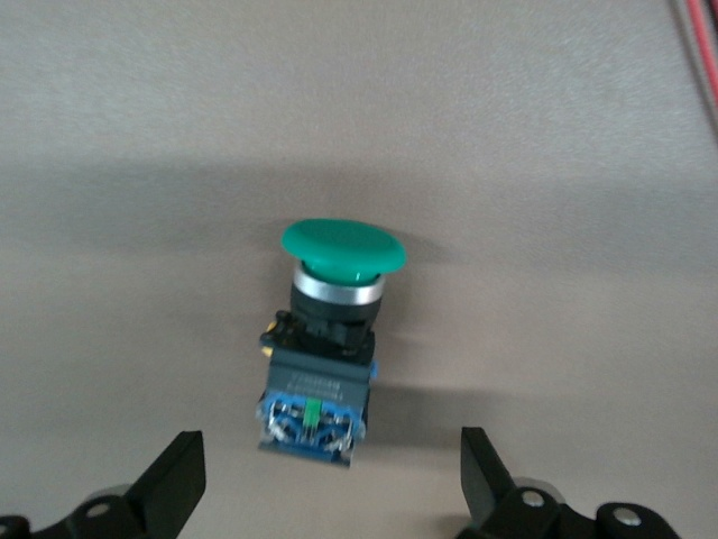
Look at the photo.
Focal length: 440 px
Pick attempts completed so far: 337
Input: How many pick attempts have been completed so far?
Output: So far, 337 pick attempts have been completed.
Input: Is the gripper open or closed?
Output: Open
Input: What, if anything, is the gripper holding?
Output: Nothing
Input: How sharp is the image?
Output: The image is slightly soft and blurry, so fine details are hard to make out.
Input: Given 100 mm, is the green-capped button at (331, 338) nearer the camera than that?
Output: no
